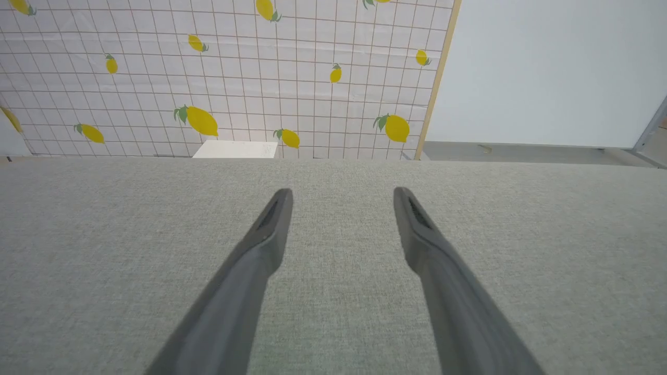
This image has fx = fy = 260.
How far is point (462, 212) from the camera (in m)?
0.230
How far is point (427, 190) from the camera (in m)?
0.258
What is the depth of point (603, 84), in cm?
97.8
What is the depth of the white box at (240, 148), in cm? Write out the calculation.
Actual size: about 22.8 cm
Edges: (199, 148), (276, 149)
Size in the image = sqrt((276 - 199)^2 + (149 - 148)^2) = 77 px
Distance = focal length * actual size / size in the image = 260 * 22.8 / 77 = 77.0 cm
